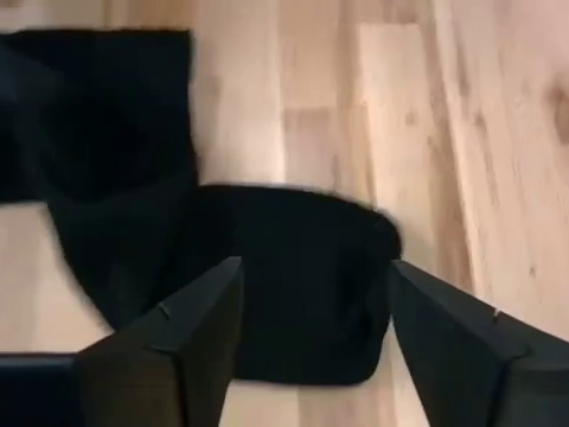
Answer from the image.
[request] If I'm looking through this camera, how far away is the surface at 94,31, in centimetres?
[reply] 20.1
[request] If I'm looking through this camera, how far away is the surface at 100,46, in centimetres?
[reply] 19.7
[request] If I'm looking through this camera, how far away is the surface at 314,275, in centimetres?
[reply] 17.3
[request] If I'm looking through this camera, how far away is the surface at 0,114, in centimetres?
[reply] 18.9
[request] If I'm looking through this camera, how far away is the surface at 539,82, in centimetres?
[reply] 20.8
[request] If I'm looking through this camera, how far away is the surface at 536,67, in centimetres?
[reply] 21.0
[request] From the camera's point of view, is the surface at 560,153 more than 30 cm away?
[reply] Nope
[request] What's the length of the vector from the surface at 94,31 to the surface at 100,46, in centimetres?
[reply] 1.2
